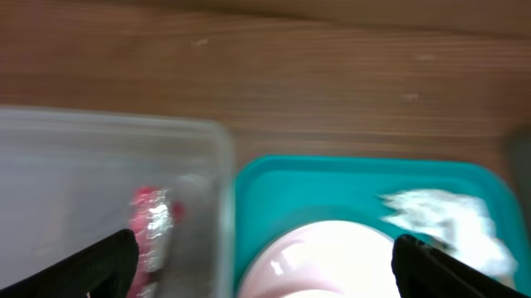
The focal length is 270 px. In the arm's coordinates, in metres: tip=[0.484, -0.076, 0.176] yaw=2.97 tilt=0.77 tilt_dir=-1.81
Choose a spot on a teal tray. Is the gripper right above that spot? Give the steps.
Teal tray: at (297, 190)
Going straight down, the gripper lands at: (252, 240)
Offset right in the image ≈ 0.045 m
Offset up in the image ≈ 0.049 m
Image right, in the arm's axes = (cos(yaw), sin(yaw)) = (cos(2.97), sin(2.97)) = (-0.985, 0.171)
Image up, in the arm's axes = (-sin(yaw), cos(yaw)) = (-0.171, -0.985)
Move = offset right × image right + offset up × image up = 0.045 × (-0.985, 0.171) + 0.049 × (-0.171, -0.985) = (-0.053, -0.041) m
Goal = tip + move = (0.484, -0.076) + (-0.053, -0.041) = (0.431, -0.117) m
Distance to move = √((-0.053)² + (-0.041)²) = 0.067 m
Lined up (within 0.02 m)? 0.067 ≥ 0.02, so no
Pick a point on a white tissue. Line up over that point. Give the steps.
White tissue: at (443, 214)
Going straight down, the gripper lands at: (252, 240)
Offset right in the image ≈ 0.187 m
Offset up in the image ≈ 0.024 m
Image right, in the arm's axes = (cos(yaw), sin(yaw)) = (cos(2.97), sin(2.97)) = (-0.985, 0.171)
Image up, in the arm's axes = (-sin(yaw), cos(yaw)) = (-0.171, -0.985)
Move = offset right × image right + offset up × image up = 0.187 × (-0.985, 0.171) + 0.024 × (-0.171, -0.985) = (-0.188, 0.008) m
Goal = tip + move = (0.484, -0.076) + (-0.188, 0.008) = (0.296, -0.068) m
Distance to move = √((-0.188)² + 0.008²) = 0.188 m
Lined up before the move (within 0.02 m)? 0.188 ≥ 0.02, so no
